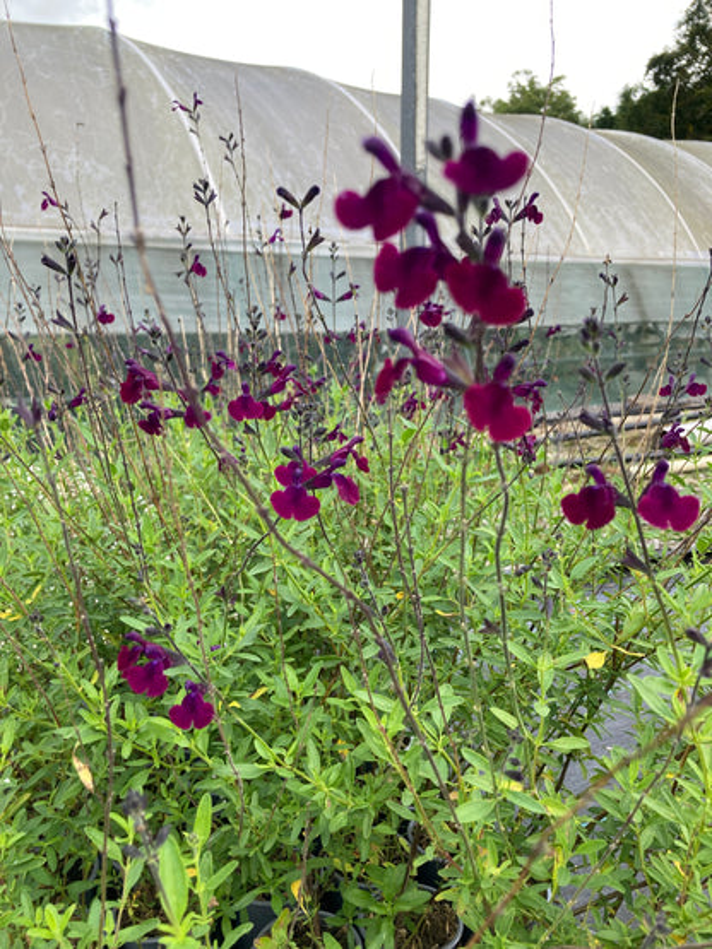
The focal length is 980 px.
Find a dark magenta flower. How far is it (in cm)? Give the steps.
Location: (380, 197)
Endpoints: (367, 226), (397, 163)
Span in pixels = √((397 − 367)² + (226 − 163)²) = 70 px
True span ≈ 2.3 cm
Depth = focal length × true span / span in pixels = 980 × 2.3 / 70 = 32.2 cm
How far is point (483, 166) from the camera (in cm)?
29.8
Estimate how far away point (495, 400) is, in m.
0.331
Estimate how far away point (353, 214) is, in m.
0.318
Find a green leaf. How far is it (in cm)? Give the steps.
Location: (173, 881)
Endpoints: (170, 837), (177, 925)
Span in pixels = √((177 − 170)² + (925 − 837)²) = 88 px
True span ≈ 3.7 cm
Depth = focal length × true span / span in pixels = 980 × 3.7 / 88 = 41.2 cm
